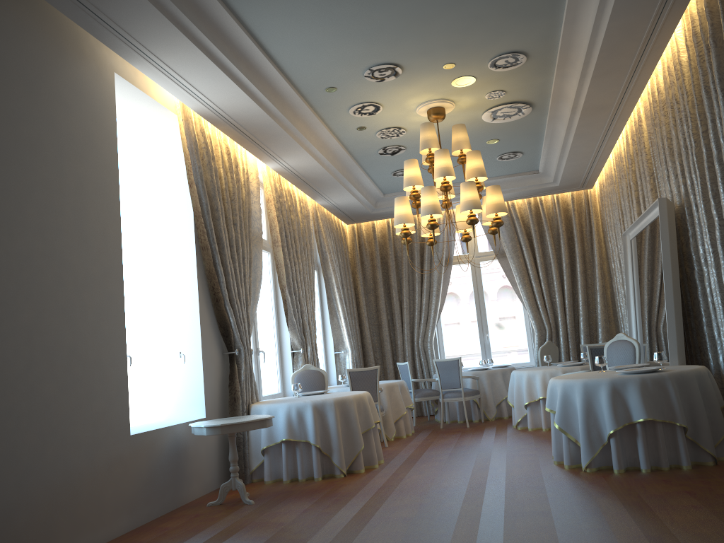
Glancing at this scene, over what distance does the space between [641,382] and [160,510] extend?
446 cm

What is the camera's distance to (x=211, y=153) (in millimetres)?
7379

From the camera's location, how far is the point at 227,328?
7.17 meters

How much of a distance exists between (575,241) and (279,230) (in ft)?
19.8

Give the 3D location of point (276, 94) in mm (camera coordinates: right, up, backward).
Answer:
(-956, 1988, -7037)

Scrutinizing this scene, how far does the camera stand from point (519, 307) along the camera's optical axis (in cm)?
1892

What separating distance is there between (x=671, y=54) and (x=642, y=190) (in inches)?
88.9

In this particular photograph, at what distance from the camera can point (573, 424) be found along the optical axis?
5.99 metres

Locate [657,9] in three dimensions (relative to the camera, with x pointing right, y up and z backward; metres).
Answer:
(2.65, 2.35, -5.63)

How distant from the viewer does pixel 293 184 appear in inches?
390

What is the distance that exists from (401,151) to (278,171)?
6.23 ft

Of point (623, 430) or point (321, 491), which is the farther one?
point (321, 491)

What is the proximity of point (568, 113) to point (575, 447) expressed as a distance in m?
4.49

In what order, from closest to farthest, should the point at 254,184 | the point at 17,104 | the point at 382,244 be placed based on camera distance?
the point at 17,104
the point at 254,184
the point at 382,244

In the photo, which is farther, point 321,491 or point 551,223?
point 551,223

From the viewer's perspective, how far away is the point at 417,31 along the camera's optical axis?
613cm

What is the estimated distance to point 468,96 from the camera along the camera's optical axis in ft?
25.7

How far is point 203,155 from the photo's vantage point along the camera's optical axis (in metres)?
7.20

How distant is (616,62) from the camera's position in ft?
21.8

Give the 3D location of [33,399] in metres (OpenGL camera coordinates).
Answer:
(-2.26, -0.89, -4.32)

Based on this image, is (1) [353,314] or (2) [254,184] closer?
(2) [254,184]

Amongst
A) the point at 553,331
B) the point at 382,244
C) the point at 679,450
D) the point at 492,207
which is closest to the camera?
the point at 679,450

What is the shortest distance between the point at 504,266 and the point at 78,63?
9086 millimetres
